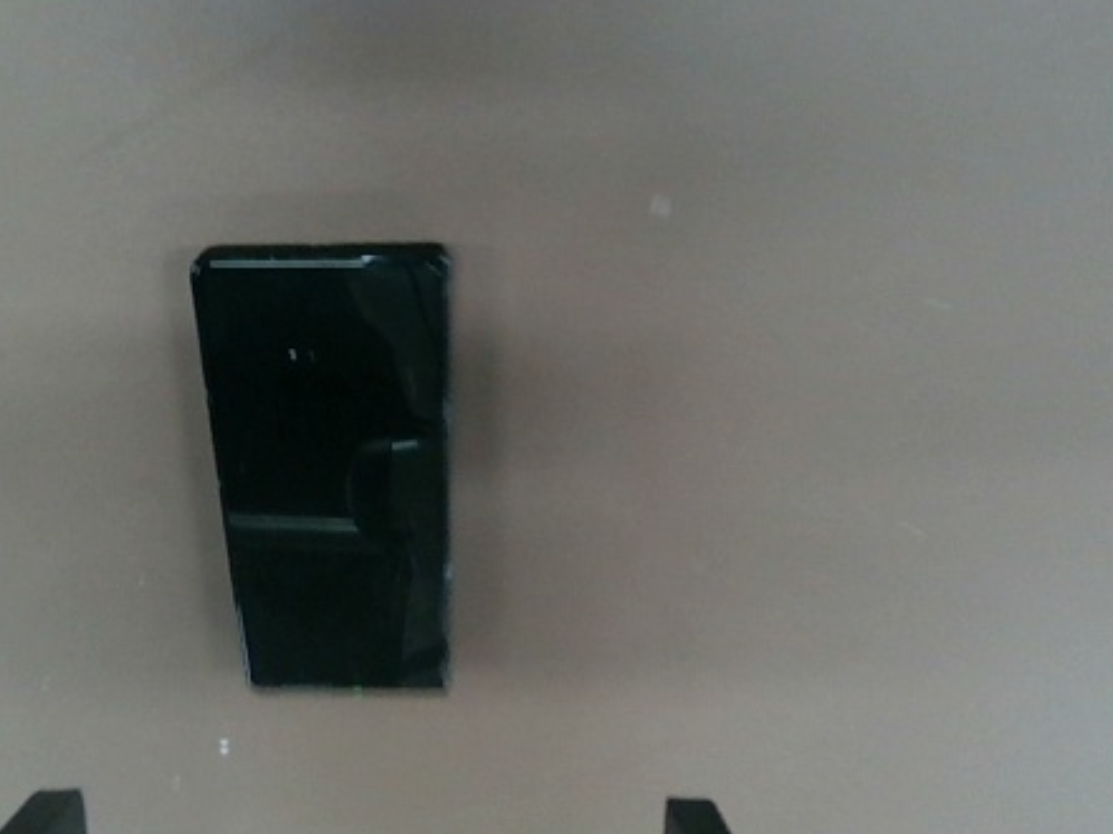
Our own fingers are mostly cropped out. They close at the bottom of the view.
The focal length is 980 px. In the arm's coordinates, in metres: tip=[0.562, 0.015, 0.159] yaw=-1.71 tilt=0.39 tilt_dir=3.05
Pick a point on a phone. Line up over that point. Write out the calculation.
Phone: at (325, 468)
Going straight down, the gripper lands at: (397, 426)
Error right in the image ≈ -0.023 m
Error up in the image ≈ -0.015 m
Image right, in the arm's axes = (cos(yaw), sin(yaw)) = (cos(-1.71), sin(-1.71)) = (-0.139, -0.990)
Image up, in the arm's axes = (-sin(yaw), cos(yaw)) = (0.990, -0.139)
Move = error right * image right + error up * image up = -0.023 * (-0.139, -0.990) + (-0.015) * (0.990, -0.139) = (-0.012, 0.025) m
New position = tip + move = (0.562, 0.015) + (-0.012, 0.025) = (0.550, 0.040) m
Length of the move = sqrt((-0.012)^2 + 0.025^2) = 0.028 m
Lined up before moving (within 0.02 m)? 0.028 >= 0.02, so no
